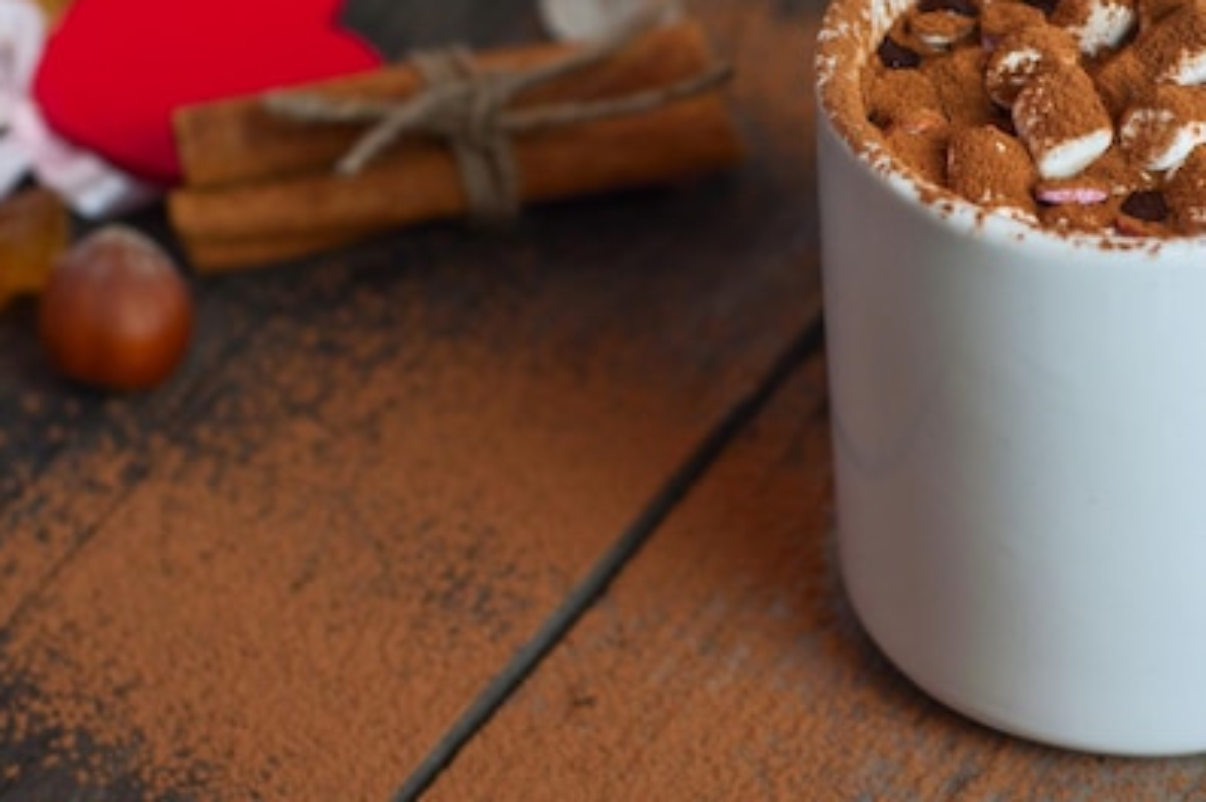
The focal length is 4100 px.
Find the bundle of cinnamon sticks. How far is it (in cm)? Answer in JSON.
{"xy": [417, 174], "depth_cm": 61.2}
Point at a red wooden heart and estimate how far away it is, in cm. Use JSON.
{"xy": [195, 28], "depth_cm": 62.7}
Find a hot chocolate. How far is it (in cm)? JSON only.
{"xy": [1149, 83], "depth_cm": 51.0}
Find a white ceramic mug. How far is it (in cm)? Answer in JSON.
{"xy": [1195, 393], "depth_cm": 49.6}
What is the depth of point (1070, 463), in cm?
50.3
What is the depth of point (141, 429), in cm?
59.2
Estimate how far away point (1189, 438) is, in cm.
50.0
